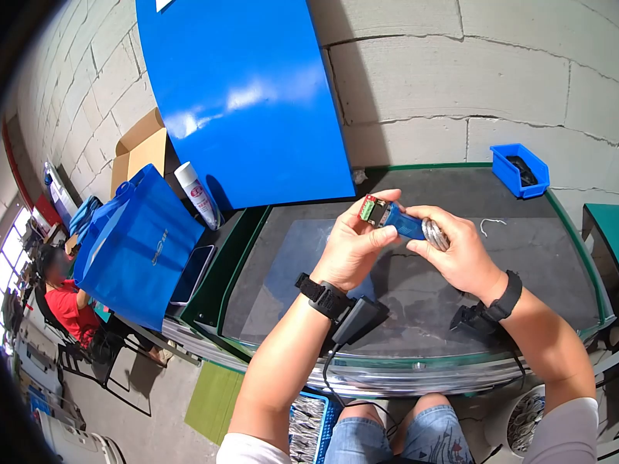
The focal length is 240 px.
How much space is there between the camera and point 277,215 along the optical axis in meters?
0.575

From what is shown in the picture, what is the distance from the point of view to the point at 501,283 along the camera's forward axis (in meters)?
0.191

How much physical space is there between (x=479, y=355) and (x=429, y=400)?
39.8cm

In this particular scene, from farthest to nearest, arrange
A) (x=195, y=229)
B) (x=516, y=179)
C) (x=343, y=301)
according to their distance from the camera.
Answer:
(x=195, y=229) → (x=516, y=179) → (x=343, y=301)

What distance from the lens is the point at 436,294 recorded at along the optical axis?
30.3 cm

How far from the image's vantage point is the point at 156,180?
1.659 ft

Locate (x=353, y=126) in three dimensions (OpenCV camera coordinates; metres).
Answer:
(0.100, -0.259, 0.534)

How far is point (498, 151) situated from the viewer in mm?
409

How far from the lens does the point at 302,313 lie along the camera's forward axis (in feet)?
0.906

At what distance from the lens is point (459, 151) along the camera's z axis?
1.577ft

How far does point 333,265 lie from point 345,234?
1.50 inches

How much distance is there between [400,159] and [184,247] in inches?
23.61

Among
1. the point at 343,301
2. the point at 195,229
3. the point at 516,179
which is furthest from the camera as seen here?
the point at 195,229

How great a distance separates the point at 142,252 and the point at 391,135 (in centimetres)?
63.3

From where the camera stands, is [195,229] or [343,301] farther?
[195,229]

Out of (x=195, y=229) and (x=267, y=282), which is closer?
(x=267, y=282)

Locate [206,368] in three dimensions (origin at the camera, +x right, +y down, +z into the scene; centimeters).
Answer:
(-73.8, 90.8, 131.9)

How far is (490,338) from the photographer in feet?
0.679

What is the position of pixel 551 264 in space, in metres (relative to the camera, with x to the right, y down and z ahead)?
(0.398, 0.056, 0.238)

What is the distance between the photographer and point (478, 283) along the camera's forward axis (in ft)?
0.674

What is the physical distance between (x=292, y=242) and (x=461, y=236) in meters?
0.339

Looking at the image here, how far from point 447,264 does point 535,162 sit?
16.91 inches
